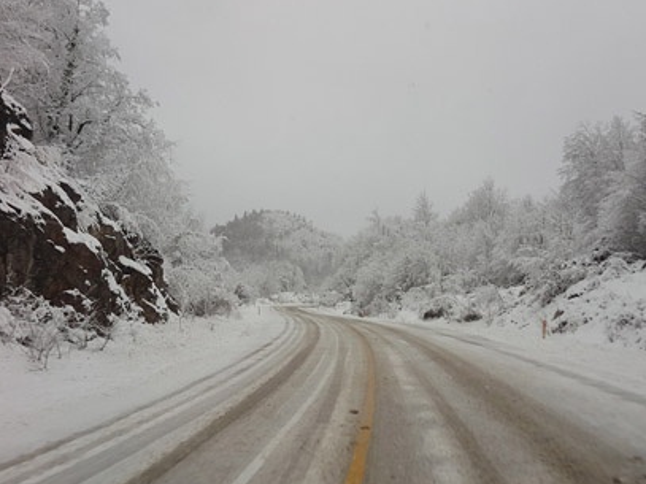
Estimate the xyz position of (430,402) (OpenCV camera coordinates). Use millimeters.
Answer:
(1499, 2204, 6189)

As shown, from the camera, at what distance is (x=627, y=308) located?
14.0m

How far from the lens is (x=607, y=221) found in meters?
19.7

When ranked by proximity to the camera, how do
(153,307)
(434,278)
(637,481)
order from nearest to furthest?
(637,481), (153,307), (434,278)

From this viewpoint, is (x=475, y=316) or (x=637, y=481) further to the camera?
(x=475, y=316)

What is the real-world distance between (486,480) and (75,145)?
17.8 metres

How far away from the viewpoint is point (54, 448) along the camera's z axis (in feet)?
15.4

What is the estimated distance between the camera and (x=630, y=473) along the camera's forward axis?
3.42 m

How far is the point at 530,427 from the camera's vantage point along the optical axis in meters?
4.74

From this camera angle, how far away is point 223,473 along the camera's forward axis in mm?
3821

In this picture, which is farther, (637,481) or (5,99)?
(5,99)

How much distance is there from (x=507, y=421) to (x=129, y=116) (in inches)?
701

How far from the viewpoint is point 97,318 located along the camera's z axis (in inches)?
483

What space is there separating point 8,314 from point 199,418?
5.31 metres

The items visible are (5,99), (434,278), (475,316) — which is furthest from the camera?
(434,278)

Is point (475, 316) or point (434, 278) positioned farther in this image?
point (434, 278)

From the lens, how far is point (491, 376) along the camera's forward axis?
8.04 metres

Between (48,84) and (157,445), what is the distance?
52.9 feet

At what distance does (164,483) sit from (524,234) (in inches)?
1361

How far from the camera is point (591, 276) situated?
751 inches

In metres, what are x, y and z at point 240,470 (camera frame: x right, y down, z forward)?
(-0.66, 1.88, 3.86)

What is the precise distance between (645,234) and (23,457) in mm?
22270

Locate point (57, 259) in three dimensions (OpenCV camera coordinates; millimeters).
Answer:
(-6137, 419, 11492)
